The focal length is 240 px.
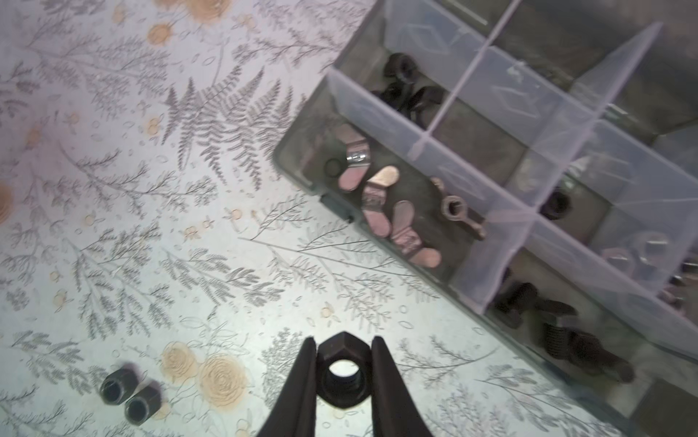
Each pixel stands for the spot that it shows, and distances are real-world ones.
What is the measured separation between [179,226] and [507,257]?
0.807ft

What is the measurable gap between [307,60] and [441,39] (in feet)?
0.36

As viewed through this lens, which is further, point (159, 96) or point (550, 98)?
point (159, 96)

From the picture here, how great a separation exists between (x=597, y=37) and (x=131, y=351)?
0.42m

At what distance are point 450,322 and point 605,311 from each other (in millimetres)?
113

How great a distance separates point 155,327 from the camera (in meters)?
0.21

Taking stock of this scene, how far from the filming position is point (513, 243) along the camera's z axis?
13.8 centimetres

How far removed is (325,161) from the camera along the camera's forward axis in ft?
0.68

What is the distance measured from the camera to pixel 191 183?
0.704ft

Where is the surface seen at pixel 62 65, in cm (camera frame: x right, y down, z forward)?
(-26.6, -13.0, 23.1)

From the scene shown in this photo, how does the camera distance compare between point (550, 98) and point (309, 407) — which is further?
point (550, 98)

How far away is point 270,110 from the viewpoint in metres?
0.21

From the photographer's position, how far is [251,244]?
20.7cm

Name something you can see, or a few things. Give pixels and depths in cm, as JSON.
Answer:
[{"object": "smoky-grey translucent plastic organizer box", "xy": [377, 109], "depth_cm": 15.2}, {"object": "small eye bolt", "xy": [462, 217], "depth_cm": 17.6}, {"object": "black hex nut", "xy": [361, 381], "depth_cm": 8.5}, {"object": "flower-printed table", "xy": [151, 227], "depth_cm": 21.4}]

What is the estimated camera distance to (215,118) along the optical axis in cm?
21.7

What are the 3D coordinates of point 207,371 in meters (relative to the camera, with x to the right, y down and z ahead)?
(-0.113, 0.122, 0.203)

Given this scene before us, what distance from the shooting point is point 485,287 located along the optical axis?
0.463 feet

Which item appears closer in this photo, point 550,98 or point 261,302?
point 550,98
